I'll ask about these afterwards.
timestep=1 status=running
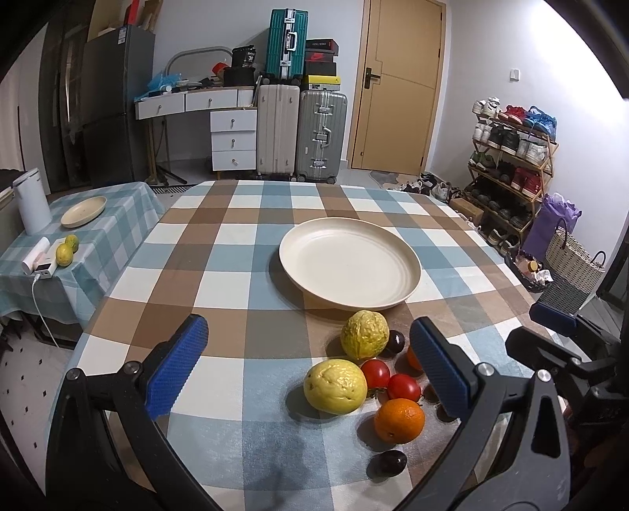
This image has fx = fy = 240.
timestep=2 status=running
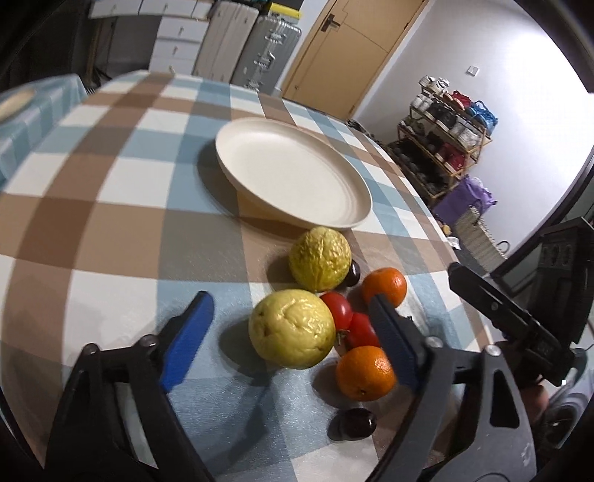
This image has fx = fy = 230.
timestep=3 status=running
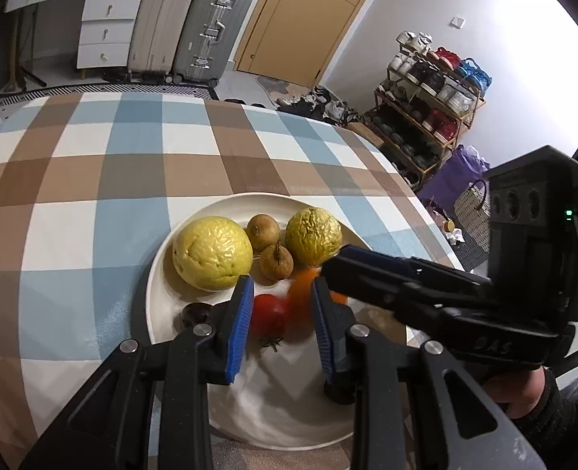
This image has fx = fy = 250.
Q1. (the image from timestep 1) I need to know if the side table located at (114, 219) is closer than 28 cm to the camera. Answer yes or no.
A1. no

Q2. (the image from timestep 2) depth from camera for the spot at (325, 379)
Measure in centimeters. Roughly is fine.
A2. 13 cm

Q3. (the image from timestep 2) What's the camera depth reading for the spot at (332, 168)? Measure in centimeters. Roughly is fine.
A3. 32 cm

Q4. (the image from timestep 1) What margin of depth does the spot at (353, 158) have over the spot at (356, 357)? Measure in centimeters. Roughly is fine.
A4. 221 cm

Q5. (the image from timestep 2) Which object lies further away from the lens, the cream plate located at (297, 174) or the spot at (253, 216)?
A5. the cream plate located at (297, 174)

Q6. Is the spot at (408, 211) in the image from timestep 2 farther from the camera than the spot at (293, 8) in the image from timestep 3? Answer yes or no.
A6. no

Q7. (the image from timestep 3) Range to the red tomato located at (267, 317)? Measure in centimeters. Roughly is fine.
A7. 14 cm

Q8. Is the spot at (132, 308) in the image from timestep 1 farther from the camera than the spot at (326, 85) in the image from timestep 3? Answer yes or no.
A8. no

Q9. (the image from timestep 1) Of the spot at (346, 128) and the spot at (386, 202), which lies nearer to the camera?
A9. the spot at (386, 202)

